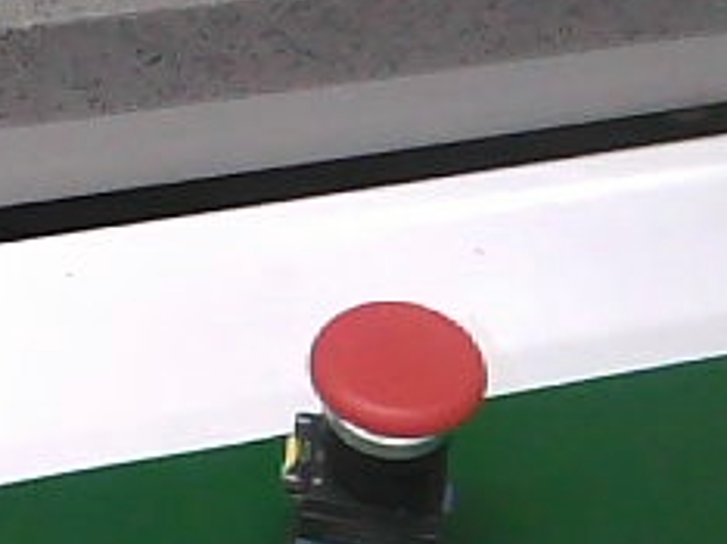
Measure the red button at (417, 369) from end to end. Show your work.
Physical size: about 3.7 cm
Edges: (312, 369), (486, 369)
Apparent size = 486 - 312 = 174 px
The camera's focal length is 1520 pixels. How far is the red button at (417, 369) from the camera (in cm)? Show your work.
Depth = focal length * physical size / apparent size = 1520 * 3.7 / 174 = 32.3 cm
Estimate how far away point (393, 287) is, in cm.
54.4
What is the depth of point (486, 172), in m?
0.590
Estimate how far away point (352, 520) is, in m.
0.348
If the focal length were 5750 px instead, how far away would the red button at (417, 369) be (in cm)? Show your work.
Depth = focal length * physical size / apparent size = 5750 * 3.7 / 174 = 122.3 cm
